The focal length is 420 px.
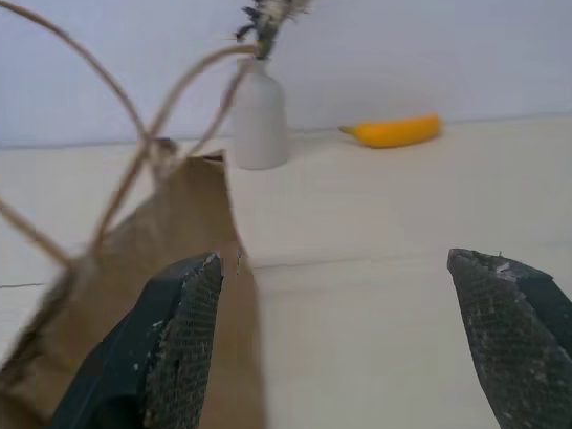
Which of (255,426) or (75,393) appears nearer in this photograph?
(75,393)

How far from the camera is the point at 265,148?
56.8 cm

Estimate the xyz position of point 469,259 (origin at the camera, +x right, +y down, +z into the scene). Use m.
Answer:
(0.041, 0.010, 0.091)

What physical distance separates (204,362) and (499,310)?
60mm

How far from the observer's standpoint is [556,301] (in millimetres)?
67

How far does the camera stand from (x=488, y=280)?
0.08 metres

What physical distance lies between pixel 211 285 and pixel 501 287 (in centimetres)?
6.1

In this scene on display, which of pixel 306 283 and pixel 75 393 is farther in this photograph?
pixel 306 283

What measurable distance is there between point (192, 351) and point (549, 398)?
6.1 centimetres

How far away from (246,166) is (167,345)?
52.0 cm

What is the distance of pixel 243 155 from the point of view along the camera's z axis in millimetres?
574

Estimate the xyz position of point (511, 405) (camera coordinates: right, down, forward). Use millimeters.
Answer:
(41, 35, 72)

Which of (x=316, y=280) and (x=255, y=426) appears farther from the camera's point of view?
(x=316, y=280)

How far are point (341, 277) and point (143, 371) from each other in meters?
0.30

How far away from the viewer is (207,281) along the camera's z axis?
0.305 feet

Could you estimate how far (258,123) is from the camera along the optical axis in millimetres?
554

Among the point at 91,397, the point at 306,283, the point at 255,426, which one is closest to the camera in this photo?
the point at 91,397

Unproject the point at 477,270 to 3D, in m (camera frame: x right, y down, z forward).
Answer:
(0.041, 0.012, 0.086)

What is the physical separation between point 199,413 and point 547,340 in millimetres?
64

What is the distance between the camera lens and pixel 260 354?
0.926ft

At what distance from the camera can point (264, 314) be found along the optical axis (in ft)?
1.05

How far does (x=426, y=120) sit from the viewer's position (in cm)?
62.6

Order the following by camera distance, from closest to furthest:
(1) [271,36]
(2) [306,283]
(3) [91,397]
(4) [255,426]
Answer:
(3) [91,397]
(4) [255,426]
(2) [306,283]
(1) [271,36]
